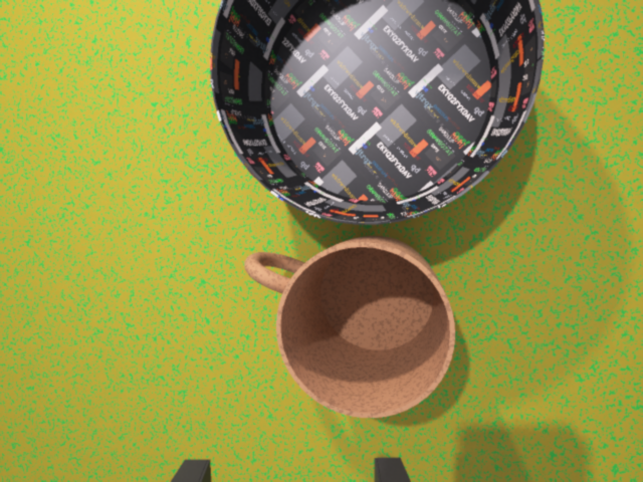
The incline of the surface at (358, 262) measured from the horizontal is 0 deg.
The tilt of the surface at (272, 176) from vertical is 8 deg.
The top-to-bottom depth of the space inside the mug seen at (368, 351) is 100 millimeters.
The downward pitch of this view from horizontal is 78 deg.
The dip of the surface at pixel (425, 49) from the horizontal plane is 0 deg.
